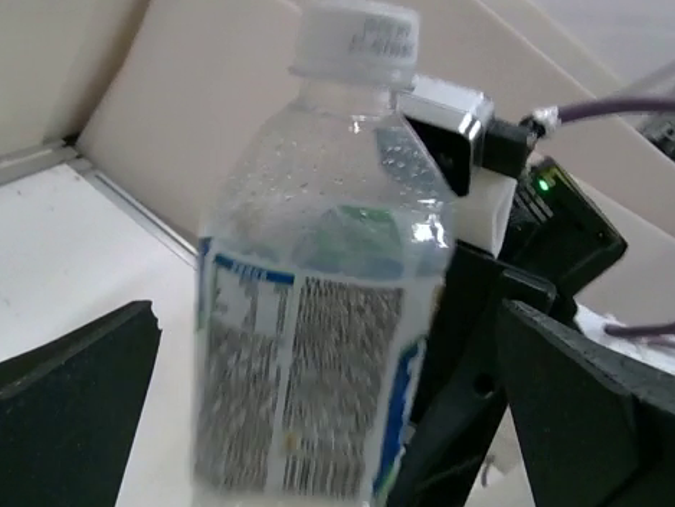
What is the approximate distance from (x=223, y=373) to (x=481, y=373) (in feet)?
0.346

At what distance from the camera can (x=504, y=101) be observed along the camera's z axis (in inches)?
31.31

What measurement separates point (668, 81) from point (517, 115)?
1.292m

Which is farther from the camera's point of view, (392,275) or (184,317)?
(184,317)

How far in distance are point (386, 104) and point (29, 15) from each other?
2.277ft

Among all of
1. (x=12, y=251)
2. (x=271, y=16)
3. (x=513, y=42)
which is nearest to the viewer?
(x=12, y=251)

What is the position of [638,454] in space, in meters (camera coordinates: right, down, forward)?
(0.041, 0.028, 0.076)

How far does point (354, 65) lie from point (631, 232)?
81.8cm

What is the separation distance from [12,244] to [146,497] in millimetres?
362

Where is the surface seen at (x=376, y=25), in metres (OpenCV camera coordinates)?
(0.009, -0.053, 0.129)

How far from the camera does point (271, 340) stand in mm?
137

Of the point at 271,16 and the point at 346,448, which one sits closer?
the point at 346,448

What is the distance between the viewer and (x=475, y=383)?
0.209m

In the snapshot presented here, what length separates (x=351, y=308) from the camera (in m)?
0.135

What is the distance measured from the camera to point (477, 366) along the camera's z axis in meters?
0.209

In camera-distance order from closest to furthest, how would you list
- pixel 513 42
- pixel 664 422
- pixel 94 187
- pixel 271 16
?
1. pixel 664 422
2. pixel 513 42
3. pixel 271 16
4. pixel 94 187

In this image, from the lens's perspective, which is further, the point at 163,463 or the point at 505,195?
the point at 163,463

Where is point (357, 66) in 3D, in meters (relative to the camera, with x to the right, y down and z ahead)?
(0.005, -0.043, 0.131)

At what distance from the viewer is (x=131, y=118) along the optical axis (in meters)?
0.917

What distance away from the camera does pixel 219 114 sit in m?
0.880

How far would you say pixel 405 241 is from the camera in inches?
5.37

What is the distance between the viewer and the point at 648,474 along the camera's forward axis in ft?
0.243

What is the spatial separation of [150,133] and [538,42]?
4.527 feet
